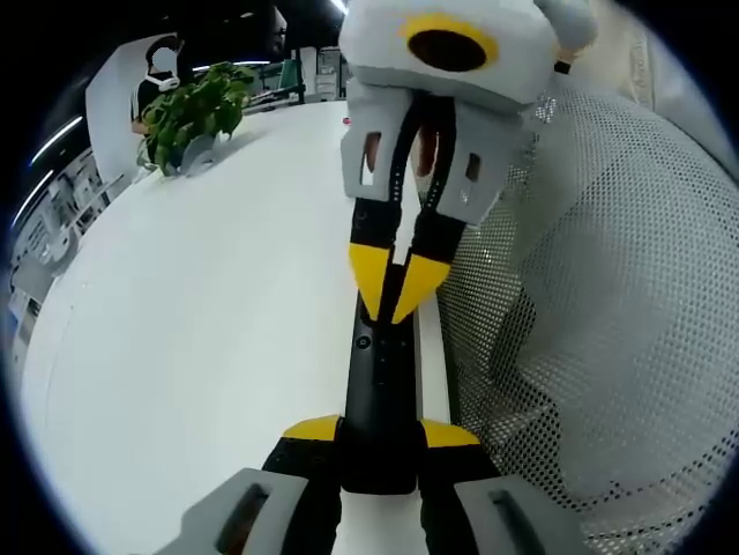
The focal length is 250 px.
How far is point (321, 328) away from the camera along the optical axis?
0.17m

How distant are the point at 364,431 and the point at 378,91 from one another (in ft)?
0.56

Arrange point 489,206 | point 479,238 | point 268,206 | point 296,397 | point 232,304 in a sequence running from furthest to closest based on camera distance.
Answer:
point 268,206 → point 479,238 → point 232,304 → point 296,397 → point 489,206

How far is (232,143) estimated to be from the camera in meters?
0.53

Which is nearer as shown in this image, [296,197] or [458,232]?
[458,232]

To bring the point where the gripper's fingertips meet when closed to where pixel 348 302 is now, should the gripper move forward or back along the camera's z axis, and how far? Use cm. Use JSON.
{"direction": "forward", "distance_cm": 5.7}

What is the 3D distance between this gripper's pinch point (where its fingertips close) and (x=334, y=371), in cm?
3.6

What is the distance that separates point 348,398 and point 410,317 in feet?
0.21

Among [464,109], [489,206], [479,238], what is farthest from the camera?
[479,238]

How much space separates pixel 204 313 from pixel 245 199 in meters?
0.20

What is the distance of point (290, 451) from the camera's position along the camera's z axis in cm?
6.8

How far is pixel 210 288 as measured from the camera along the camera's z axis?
0.19m

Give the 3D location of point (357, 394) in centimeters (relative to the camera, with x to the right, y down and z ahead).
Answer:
(-1.4, 5.4, 12.8)

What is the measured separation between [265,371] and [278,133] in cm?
69.1

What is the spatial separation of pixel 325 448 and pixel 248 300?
148 millimetres

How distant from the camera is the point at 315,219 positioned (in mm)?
248

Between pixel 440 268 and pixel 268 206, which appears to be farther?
pixel 268 206

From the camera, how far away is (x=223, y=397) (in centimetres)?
12.9

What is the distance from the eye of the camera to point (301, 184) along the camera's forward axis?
1.002 feet

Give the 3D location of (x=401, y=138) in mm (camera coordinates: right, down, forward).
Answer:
(9, -76, 99)

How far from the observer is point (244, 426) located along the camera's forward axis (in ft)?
0.39

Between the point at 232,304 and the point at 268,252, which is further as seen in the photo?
the point at 268,252

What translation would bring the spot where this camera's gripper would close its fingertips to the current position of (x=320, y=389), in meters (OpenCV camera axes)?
(-0.035, 0.005, 0.015)

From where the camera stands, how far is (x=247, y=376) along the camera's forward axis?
0.462 feet

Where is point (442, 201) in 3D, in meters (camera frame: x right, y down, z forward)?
(0.029, -0.046, 0.109)

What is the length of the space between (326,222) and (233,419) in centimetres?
20.3

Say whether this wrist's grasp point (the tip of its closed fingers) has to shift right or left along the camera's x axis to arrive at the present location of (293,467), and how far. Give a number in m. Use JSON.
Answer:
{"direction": "left", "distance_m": 0.025}
